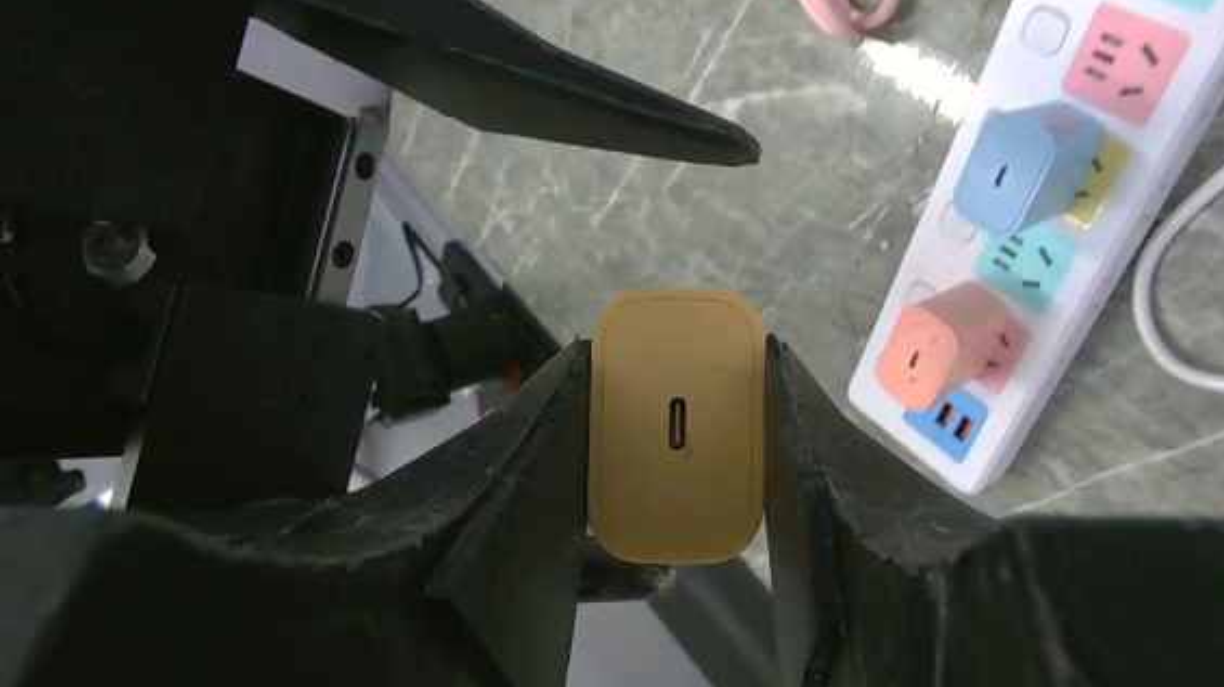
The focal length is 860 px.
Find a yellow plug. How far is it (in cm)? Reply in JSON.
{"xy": [676, 428], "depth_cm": 13.4}
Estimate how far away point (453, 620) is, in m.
0.07
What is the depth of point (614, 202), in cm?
57.8
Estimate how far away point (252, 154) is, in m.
0.17
